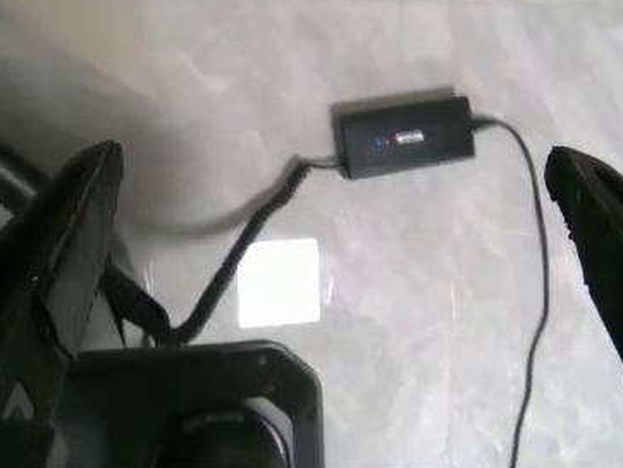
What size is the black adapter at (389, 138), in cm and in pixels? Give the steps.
Physical size ≈ 20.6 cm
Edge pixels: (338, 146), (473, 126)
Size in the image = sqrt((473 - 338)^2 + (146 - 126)^2) = 136 px
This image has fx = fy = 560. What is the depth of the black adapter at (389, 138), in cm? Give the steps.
Distance from the camera = focal length * physical size / size in the image = 560 * 20.6 / 136 = 84.8 cm
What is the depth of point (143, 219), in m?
0.818
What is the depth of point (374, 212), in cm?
87.1
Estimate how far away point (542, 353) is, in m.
0.961
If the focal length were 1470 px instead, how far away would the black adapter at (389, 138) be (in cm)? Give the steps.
Distance from the camera = focal length * physical size / size in the image = 1470 * 20.6 / 136 = 222.7 cm
